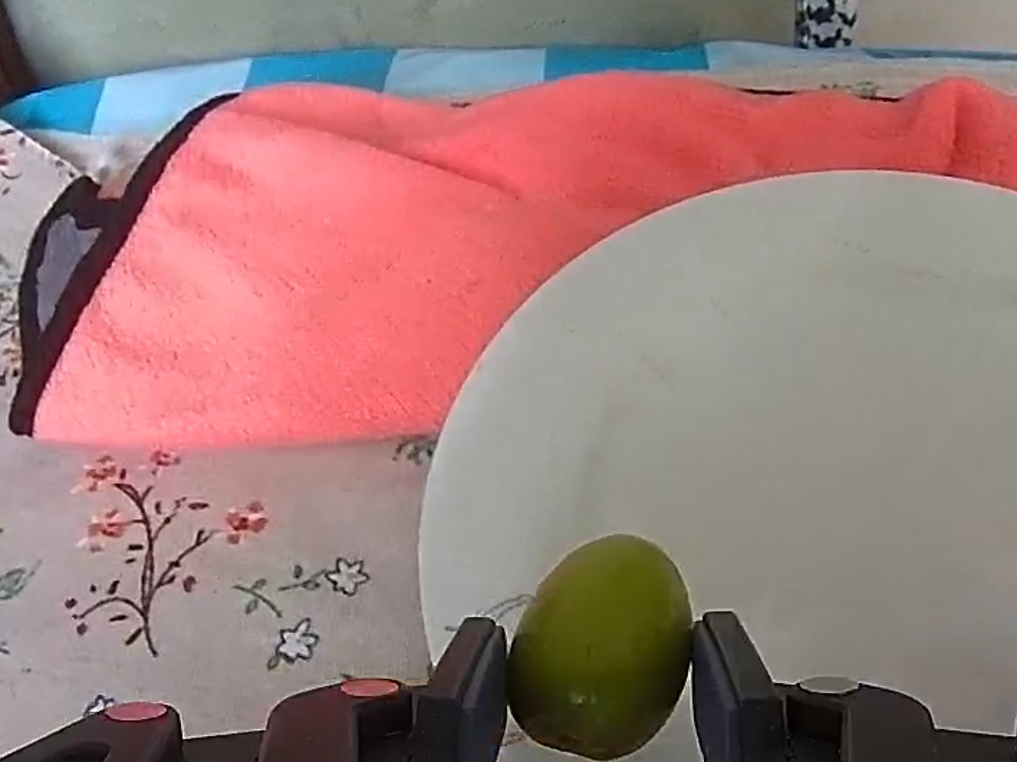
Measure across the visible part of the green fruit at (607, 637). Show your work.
Actual size ≈ 3.1 cm
Opposite edges: (569, 751), (640, 539)
Size in the image = √((640 − 569)² + (751 − 539)²) = 224 px
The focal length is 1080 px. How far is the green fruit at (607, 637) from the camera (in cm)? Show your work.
Depth = focal length × actual size / size in the image = 1080 × 3.1 / 224 = 14.9 cm
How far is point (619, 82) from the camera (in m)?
0.29
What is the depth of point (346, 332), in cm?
24.3
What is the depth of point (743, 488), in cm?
22.3
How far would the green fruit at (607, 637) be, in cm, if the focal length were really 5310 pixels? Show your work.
Depth = focal length × actual size / size in the image = 5310 × 3.1 / 224 = 73.5 cm
